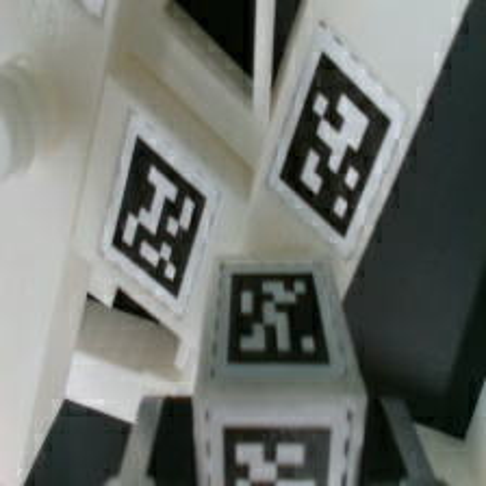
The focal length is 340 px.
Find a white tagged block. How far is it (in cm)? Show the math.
Location: (343, 129)
Endpoints: (287, 125), (389, 161)
Size in pixels = √((389 − 287)² + (161 − 125)²) = 108 px
Physical size ≈ 2.7 cm
Distance = focal length × physical size ÷ size in pixels = 340 × 2.7 ÷ 108 = 8.5 cm
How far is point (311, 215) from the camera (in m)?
0.092
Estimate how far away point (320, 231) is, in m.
0.092
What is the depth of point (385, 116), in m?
0.085
